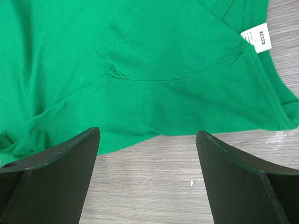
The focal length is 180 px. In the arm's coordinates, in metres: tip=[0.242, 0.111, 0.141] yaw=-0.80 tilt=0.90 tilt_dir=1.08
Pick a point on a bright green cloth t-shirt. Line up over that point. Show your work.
Bright green cloth t-shirt: at (140, 69)
Spot straight below the gripper: (179, 121)
Gap right in the image ≈ -0.061 m
Gap up in the image ≈ 0.077 m
Image right, in the arm's axes = (cos(yaw), sin(yaw)) = (cos(-0.80), sin(-0.80)) = (0.697, -0.717)
Image up, in the arm's axes = (-sin(yaw), cos(yaw)) = (0.717, 0.697)
Move = gap right × image right + gap up × image up = -0.061 × (0.697, -0.717) + 0.077 × (0.717, 0.697) = (0.013, 0.097) m
New position = tip + move = (0.242, 0.111) + (0.013, 0.097) = (0.255, 0.208) m
Distance to move = √(0.013² + 0.097²) = 0.098 m
Already lined up (within 0.02 m)? 0.098 ≥ 0.02, so no
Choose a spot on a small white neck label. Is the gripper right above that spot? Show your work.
Small white neck label: at (256, 39)
Spot straight below the gripper: (179, 121)
Gap right in the image ≈ 0.096 m
Gap up in the image ≈ 0.105 m
Image right, in the arm's axes = (cos(yaw), sin(yaw)) = (cos(-0.80), sin(-0.80)) = (0.697, -0.717)
Image up, in the arm's axes = (-sin(yaw), cos(yaw)) = (0.717, 0.697)
Move = gap right × image right + gap up × image up = 0.096 × (0.697, -0.717) + 0.105 × (0.717, 0.697) = (0.142, 0.004) m
New position = tip + move = (0.242, 0.111) + (0.142, 0.004) = (0.384, 0.115) m
Distance to move = √(0.142² + 0.004²) = 0.142 m
Lined up (within 0.02 m)? 0.142 ≥ 0.02, so no
